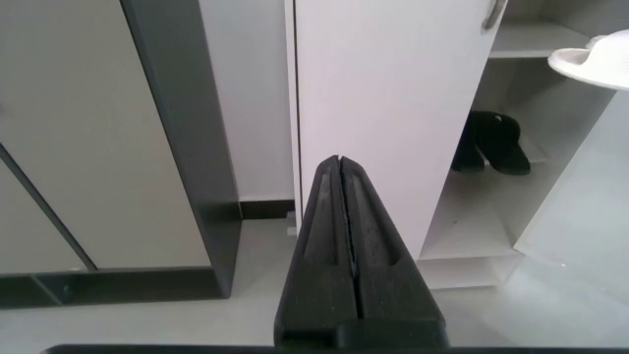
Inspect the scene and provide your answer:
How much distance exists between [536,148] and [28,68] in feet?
2.790

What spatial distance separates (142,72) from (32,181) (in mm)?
294

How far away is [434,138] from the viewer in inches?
19.72

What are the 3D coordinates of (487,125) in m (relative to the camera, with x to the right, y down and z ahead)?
(0.376, -0.117, 0.684)

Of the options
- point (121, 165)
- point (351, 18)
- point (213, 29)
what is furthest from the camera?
point (213, 29)

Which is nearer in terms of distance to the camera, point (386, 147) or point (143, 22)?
point (143, 22)

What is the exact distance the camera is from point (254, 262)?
87.8 centimetres

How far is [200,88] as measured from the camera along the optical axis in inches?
23.94

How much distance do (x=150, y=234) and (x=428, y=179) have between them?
0.517 metres

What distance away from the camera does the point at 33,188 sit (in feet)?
1.746

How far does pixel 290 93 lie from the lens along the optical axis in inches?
17.17

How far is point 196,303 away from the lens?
0.788 m

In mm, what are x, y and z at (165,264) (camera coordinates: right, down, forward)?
(-302, 174, 676)

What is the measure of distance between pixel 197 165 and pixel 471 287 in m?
0.726

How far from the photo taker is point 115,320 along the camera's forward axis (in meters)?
0.760

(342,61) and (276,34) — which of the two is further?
(276,34)

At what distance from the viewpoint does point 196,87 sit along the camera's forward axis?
1.908 feet

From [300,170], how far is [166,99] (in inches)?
8.66

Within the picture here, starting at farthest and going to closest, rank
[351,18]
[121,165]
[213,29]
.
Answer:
[213,29], [121,165], [351,18]

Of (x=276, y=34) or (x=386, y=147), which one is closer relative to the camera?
(x=386, y=147)

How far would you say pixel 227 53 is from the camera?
67.9 centimetres

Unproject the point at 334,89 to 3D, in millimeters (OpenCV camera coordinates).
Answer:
(32, -123, 441)

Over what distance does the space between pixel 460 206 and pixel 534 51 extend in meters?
0.444
